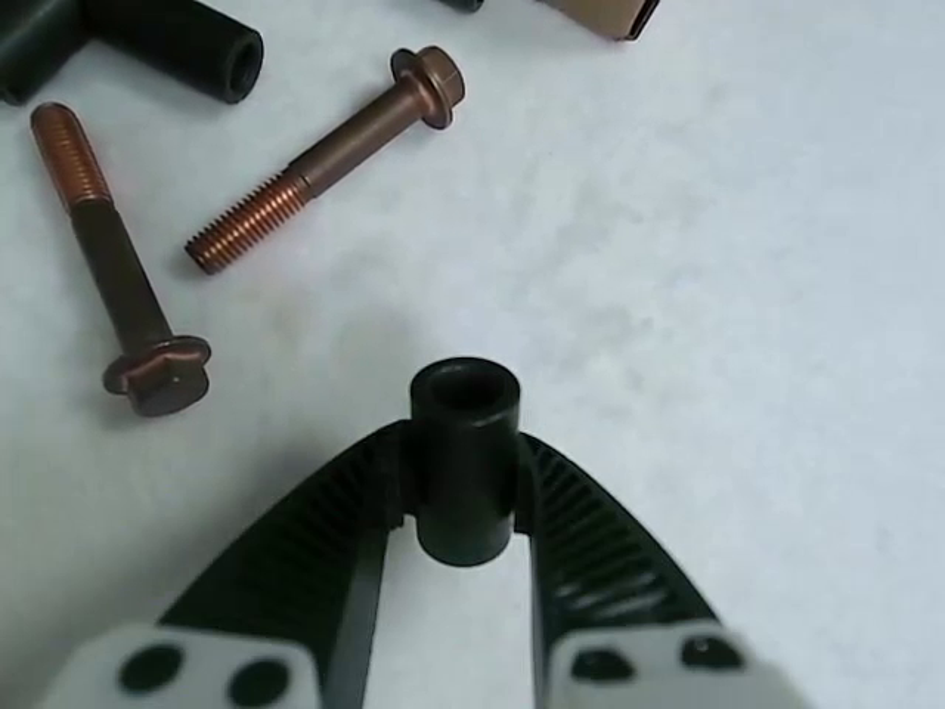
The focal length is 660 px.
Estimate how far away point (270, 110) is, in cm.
16.4
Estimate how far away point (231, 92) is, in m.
0.157
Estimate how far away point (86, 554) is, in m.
0.132
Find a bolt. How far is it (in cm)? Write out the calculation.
Pixel: (428, 87)
Opposite edges: (234, 261), (452, 61)
Span in the image = sqrt((452 - 234)^2 + (261 - 61)^2) = 296 px
Physical span ≈ 6.9 cm
Depth = focal length * physical span / span in the image = 660 * 6.9 / 296 = 15.4 cm
